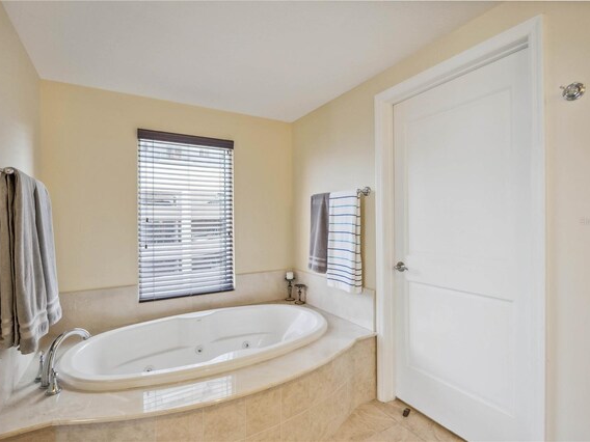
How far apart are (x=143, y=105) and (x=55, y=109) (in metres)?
0.57

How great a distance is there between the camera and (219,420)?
137cm

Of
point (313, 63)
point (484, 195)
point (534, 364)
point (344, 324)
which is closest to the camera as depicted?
point (534, 364)

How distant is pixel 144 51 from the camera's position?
5.71 feet

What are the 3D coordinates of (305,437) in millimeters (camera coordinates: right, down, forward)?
(55, 1144, 1620)

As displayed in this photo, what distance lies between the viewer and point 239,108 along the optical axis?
104 inches

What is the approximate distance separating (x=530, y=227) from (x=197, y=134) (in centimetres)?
235

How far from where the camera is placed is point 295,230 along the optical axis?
10.00 ft

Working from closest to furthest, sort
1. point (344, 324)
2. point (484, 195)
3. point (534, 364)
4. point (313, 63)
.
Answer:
1. point (534, 364)
2. point (484, 195)
3. point (313, 63)
4. point (344, 324)

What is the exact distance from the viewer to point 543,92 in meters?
1.31

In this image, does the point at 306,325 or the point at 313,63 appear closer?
the point at 313,63

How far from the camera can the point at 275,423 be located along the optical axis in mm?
1505

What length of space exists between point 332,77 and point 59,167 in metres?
2.00

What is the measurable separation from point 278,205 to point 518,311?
2036mm

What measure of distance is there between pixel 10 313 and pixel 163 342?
3.67 ft

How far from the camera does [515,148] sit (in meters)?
1.49

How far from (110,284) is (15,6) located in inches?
67.2

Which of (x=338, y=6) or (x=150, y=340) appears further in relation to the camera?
(x=150, y=340)

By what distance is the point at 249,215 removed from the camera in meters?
2.85

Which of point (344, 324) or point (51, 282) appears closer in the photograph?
point (51, 282)

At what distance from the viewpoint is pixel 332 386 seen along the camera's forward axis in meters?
1.81

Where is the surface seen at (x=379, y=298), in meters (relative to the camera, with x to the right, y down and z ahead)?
(0.58, 0.53, 2.12)

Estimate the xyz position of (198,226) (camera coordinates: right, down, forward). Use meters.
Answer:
(-0.83, 0.05, 2.62)
